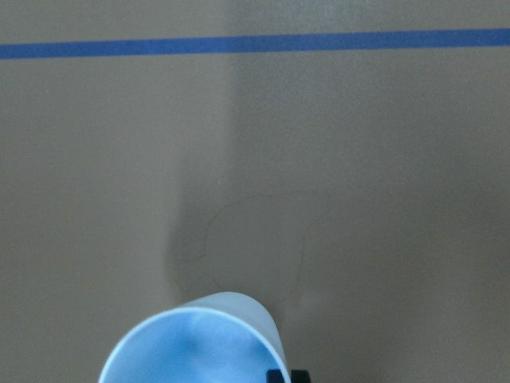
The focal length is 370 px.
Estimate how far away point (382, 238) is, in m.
0.214
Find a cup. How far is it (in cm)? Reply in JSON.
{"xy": [220, 338], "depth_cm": 22.6}
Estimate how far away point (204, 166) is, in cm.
22.9
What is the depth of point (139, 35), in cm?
23.7
